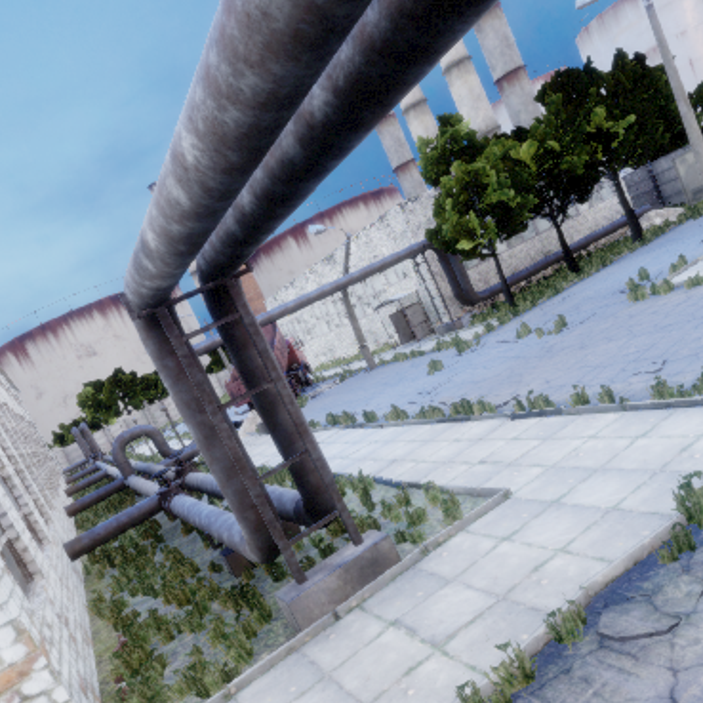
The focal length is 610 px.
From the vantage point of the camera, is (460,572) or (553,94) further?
(553,94)

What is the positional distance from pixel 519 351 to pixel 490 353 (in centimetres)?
224

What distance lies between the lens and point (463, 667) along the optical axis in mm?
5837

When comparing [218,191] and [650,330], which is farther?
[650,330]

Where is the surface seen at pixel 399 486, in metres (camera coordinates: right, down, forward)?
(0.89, 2.56, 11.12)

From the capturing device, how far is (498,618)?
6413mm

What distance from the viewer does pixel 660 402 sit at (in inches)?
400

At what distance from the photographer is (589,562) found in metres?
6.69

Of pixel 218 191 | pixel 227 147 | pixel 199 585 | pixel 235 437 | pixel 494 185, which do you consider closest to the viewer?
pixel 227 147

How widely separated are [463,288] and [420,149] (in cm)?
826

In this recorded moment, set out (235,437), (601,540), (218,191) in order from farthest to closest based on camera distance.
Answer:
(235,437) > (601,540) > (218,191)

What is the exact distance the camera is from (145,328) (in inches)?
320

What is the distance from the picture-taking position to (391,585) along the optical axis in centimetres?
826

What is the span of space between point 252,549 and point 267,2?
743 centimetres

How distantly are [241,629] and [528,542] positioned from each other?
423cm

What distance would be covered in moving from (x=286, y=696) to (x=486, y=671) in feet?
8.24

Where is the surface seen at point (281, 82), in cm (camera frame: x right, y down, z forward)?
(-35, -129, 316)

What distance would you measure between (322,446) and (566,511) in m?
12.8

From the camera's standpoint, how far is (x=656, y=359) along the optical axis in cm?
1290

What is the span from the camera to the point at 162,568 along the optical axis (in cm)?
1368

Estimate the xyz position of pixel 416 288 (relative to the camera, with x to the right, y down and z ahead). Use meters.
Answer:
(4.01, -3.67, 38.72)

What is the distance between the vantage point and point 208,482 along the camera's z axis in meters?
15.9

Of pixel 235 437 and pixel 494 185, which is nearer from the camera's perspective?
pixel 235 437
